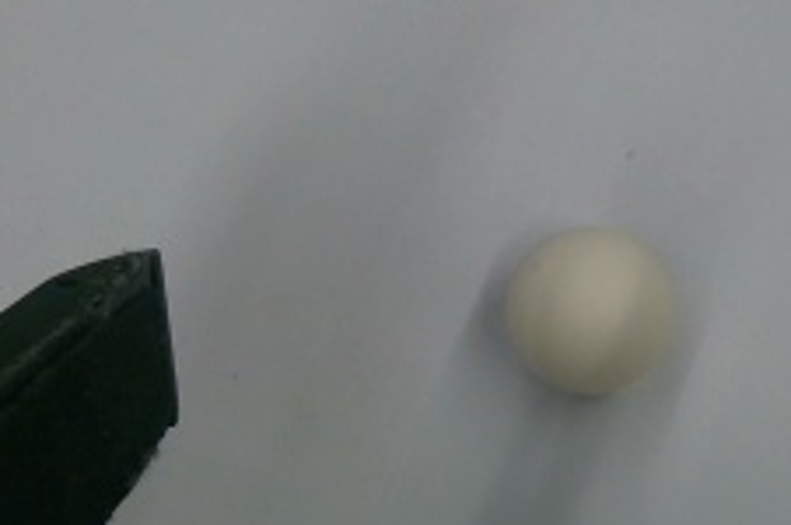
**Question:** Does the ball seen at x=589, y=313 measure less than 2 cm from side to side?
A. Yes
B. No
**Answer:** B

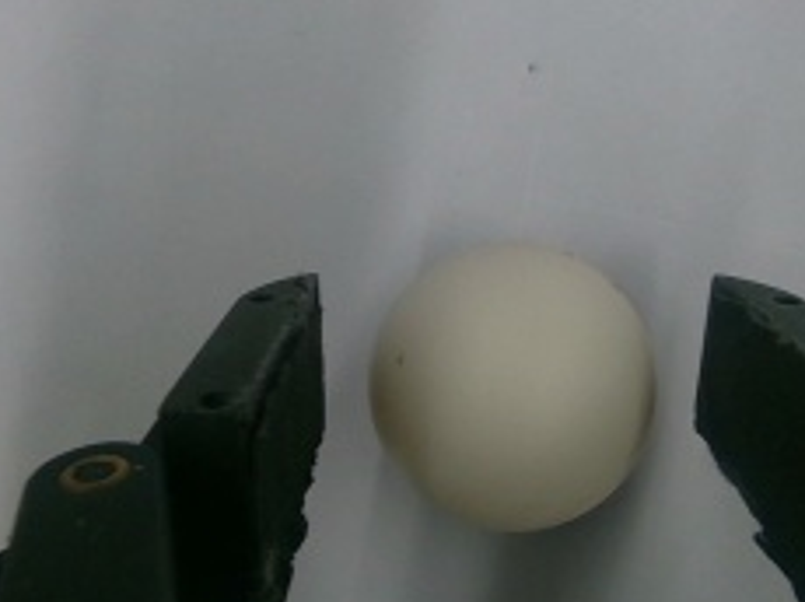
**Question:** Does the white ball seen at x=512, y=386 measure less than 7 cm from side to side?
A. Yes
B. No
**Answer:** A

